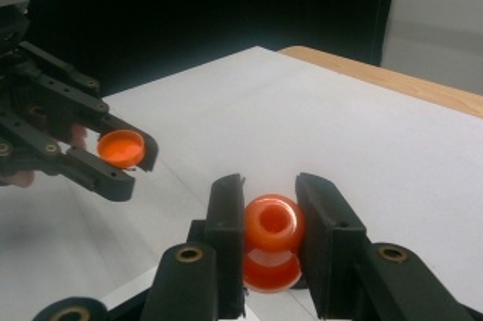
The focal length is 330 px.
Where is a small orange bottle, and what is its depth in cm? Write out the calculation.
Pixel: (274, 234)
Endpoints: (272, 291), (275, 195)
Span in the image = sqrt((275 - 272)^2 + (291 - 195)^2) = 96 px
True span ≈ 2.7 cm
Depth = focal length * true span / span in the image = 330 * 2.7 / 96 = 9.3 cm
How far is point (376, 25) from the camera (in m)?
1.440
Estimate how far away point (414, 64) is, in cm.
156.1
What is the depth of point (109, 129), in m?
0.210
